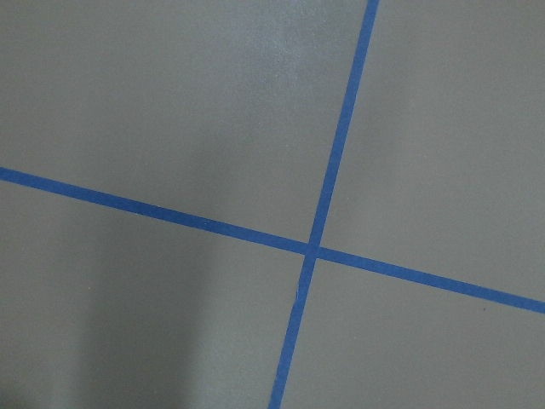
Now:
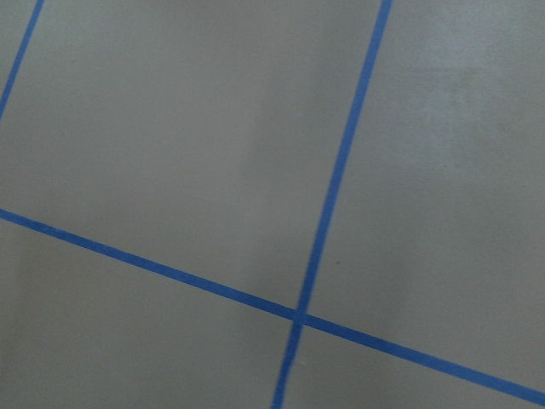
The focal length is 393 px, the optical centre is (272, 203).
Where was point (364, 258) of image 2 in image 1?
out of view
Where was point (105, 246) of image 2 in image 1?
out of view
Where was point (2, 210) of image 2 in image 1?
out of view
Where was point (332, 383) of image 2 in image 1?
out of view
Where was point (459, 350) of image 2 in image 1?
[19, 156]
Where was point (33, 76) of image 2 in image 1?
out of view
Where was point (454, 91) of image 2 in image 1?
out of view
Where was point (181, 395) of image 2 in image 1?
out of view
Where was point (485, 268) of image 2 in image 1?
[49, 73]
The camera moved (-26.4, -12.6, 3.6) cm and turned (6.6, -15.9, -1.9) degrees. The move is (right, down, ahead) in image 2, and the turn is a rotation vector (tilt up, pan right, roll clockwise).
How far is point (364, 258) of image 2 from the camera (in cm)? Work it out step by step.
Match in image 1: out of view, so can't triangulate
Depth by eye ≈ 35.2 cm
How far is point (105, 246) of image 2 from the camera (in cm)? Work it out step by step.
Match in image 1: out of view, so can't triangulate
Depth by eye ≈ 40.0 cm
